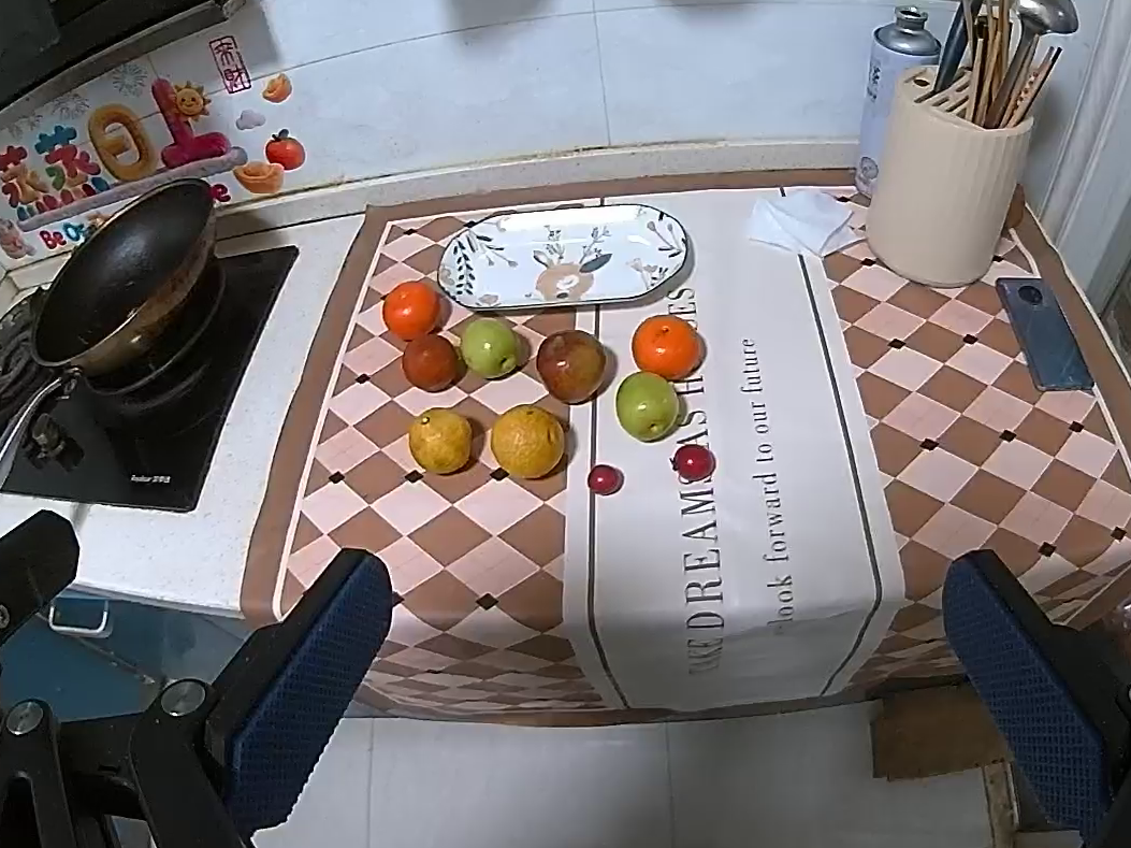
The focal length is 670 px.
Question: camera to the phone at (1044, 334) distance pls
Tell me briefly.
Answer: Approximately 0.637 m.

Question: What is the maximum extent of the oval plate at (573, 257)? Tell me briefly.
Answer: Somewhere around 0.284 m.

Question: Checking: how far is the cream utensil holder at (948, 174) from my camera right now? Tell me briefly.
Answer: The camera is 0.590 m from the cream utensil holder at (948, 174).

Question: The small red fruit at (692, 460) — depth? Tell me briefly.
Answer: It's 0.557 m away.

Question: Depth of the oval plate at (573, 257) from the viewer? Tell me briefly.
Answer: It's roughly 0.742 m from the lens.

